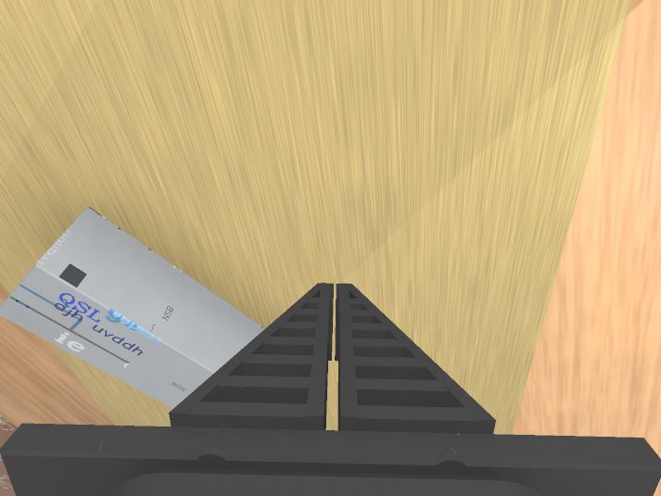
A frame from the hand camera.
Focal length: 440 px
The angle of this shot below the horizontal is 50 degrees.
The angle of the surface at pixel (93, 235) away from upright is 0 degrees.
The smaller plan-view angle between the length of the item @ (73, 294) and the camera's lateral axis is 46 degrees.
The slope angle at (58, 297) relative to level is 0 degrees.
